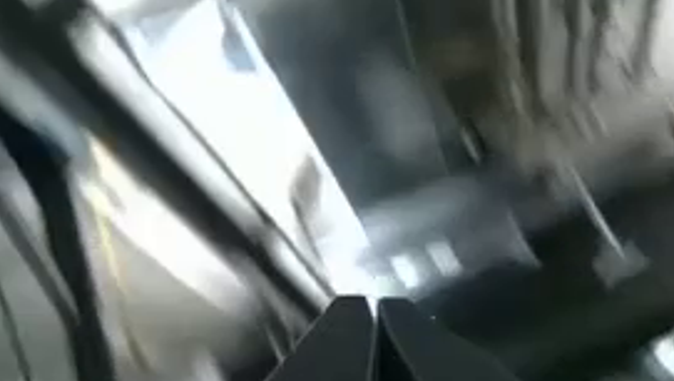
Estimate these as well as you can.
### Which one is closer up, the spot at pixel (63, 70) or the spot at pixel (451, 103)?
The spot at pixel (63, 70)

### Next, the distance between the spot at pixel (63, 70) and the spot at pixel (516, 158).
Roughly 9.5 ft

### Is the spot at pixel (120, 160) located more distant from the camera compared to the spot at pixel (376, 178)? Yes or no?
No

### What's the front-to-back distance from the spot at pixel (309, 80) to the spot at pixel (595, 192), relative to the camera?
Roughly 5.8 ft

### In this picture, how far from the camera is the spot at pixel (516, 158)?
Roughly 13.4 ft

